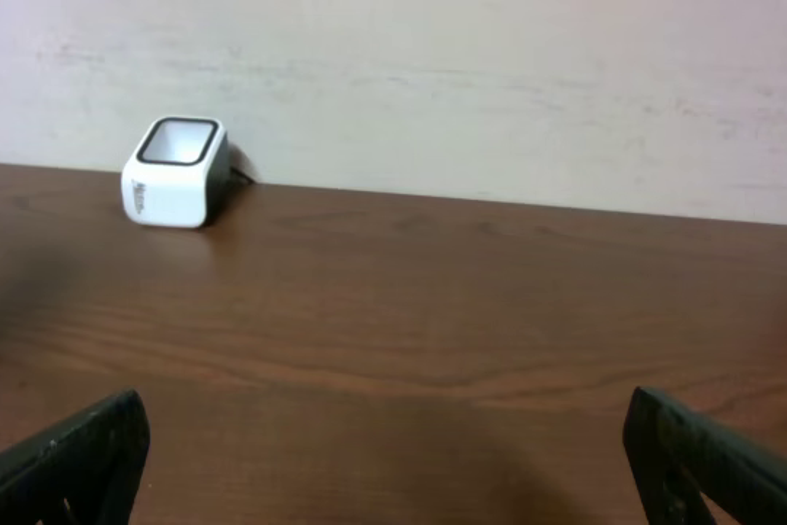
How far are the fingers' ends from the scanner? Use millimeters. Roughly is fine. 441
